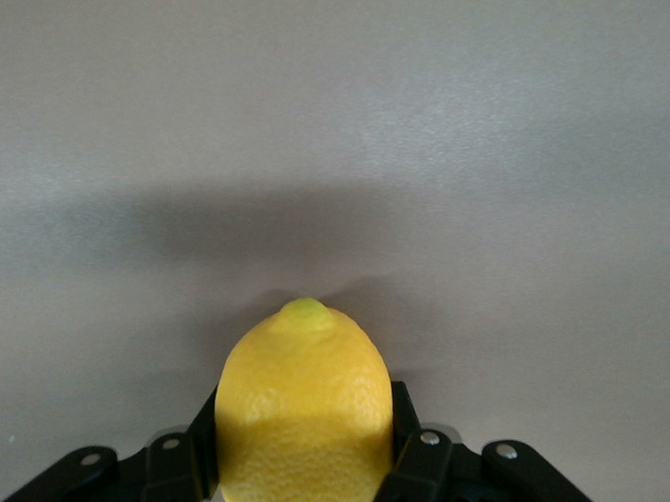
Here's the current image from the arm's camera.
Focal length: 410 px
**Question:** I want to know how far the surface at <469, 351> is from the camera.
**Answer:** That's 163 mm.

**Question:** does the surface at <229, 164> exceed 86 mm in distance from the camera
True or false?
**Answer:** True

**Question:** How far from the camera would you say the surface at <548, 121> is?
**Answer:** Around 148 mm.

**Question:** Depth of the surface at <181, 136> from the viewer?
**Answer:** 149 mm, roughly.

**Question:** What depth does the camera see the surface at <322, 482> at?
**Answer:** About 108 mm.

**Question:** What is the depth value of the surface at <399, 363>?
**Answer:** Close to 164 mm.

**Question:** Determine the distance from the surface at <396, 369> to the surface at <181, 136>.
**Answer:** About 123 mm, straight-line.

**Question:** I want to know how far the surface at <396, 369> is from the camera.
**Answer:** Depth: 165 mm.

